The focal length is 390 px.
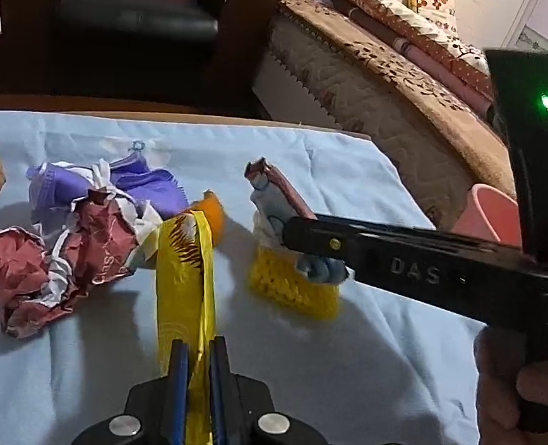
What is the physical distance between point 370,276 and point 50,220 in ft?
0.47

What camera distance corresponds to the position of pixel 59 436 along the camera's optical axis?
11.7cm

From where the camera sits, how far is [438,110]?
2.484 ft

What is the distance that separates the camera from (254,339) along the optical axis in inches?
7.63

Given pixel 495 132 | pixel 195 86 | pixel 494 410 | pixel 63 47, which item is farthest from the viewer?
pixel 195 86

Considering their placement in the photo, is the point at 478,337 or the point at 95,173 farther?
the point at 95,173

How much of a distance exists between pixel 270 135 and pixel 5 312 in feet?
0.85

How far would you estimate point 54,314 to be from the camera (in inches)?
5.34

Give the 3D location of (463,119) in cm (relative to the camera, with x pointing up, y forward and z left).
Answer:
(22.8, 76.7, -42.3)

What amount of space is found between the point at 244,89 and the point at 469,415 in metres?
1.35

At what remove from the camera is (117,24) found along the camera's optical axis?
1037 millimetres

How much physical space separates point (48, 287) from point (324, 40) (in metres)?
1.08

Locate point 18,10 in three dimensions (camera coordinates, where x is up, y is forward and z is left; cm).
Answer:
(68.3, 87.5, 73.6)

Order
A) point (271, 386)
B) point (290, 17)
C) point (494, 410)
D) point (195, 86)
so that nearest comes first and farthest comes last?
point (494, 410) < point (271, 386) < point (290, 17) < point (195, 86)

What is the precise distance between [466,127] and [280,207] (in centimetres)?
68.4

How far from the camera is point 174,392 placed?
0.09 m

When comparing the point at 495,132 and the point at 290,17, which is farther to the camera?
the point at 290,17

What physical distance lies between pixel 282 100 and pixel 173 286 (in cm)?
119.6

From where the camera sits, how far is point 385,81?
84.3cm

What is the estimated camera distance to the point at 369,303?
0.25 metres

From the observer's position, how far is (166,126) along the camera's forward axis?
0.28 meters

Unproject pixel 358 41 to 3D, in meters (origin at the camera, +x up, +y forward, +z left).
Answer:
(0.511, 1.009, -0.259)

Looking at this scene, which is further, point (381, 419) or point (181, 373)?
point (381, 419)
